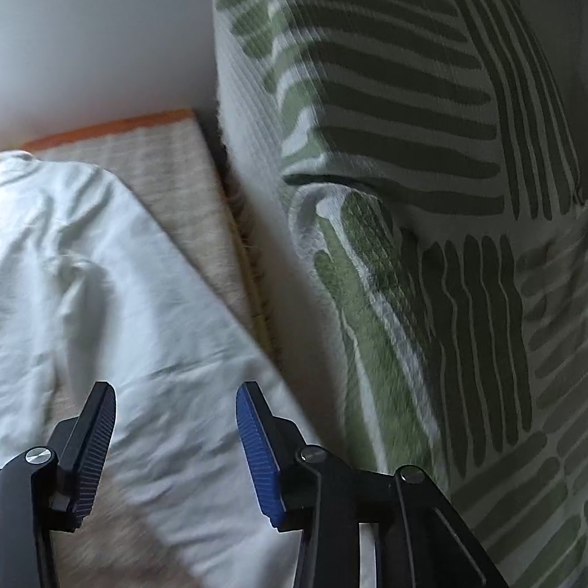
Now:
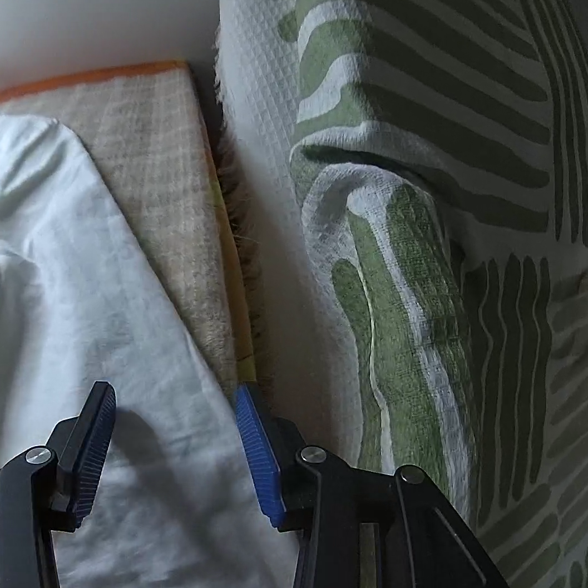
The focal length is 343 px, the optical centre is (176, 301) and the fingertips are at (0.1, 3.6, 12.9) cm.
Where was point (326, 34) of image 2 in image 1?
[294, 91]
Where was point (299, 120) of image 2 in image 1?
[283, 155]
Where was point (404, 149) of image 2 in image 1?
[352, 168]
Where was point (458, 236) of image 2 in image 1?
[410, 224]
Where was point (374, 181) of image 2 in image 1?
[331, 193]
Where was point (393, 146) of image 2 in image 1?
[344, 167]
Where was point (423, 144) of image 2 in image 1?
[368, 162]
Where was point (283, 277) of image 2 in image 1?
[282, 271]
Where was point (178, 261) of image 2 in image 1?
[207, 259]
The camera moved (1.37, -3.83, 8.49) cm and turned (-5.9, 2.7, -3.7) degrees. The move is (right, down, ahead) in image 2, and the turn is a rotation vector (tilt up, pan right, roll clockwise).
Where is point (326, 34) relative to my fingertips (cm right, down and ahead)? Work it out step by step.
Same point in image 1: (294, 91)
Lens distortion: too large to triangulate
Depth ~ 14.5 cm
Right of the camera ~ 9.1 cm
Down from the camera ~ -16.2 cm
From the fingertips = (right, down, depth) - fingertips = (9.1, -16.2, 14.5) - (0.1, 3.6, 12.9) = (9.0, -19.8, 1.6) cm
Is that point where the fingertips would close? no
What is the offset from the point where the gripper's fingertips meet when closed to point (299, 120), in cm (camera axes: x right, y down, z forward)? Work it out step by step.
Same point in image 1: (283, 155)
Lens distortion: too large to triangulate
Depth ~ 20.9 cm
Right of the camera ~ 8.8 cm
Down from the camera ~ -12.9 cm
From the fingertips = (right, down, depth) - fingertips = (8.8, -12.9, 20.9) - (0.1, 3.6, 12.9) = (8.7, -16.5, 8.0) cm
Is that point where the fingertips would close? no
